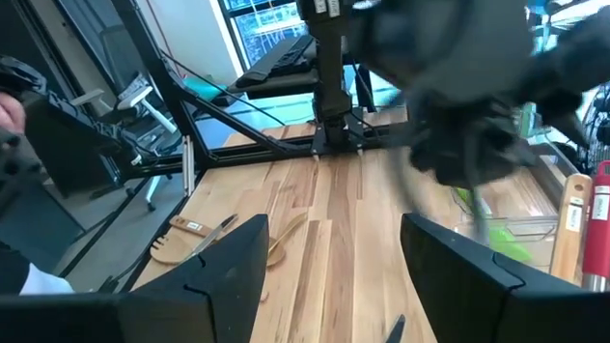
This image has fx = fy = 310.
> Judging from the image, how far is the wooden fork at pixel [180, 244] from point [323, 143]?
Approximately 0.39 metres.
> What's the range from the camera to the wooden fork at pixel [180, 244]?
Approximately 0.62 metres.
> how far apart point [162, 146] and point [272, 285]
Approximately 2.16 metres.
